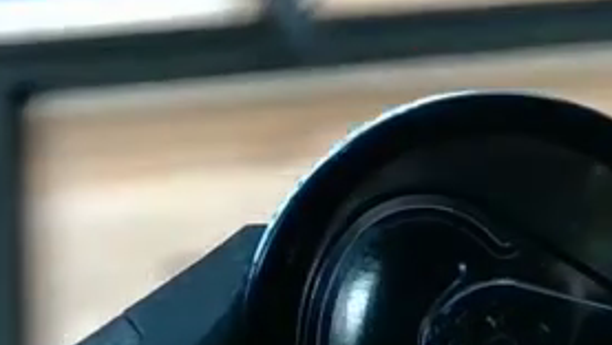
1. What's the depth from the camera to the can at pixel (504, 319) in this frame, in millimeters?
78mm
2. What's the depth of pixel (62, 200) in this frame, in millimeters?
282mm
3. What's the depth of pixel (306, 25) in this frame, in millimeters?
277mm
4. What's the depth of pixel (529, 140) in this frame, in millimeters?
80mm
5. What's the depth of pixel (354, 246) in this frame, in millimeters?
81mm
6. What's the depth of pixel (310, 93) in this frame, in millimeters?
291mm
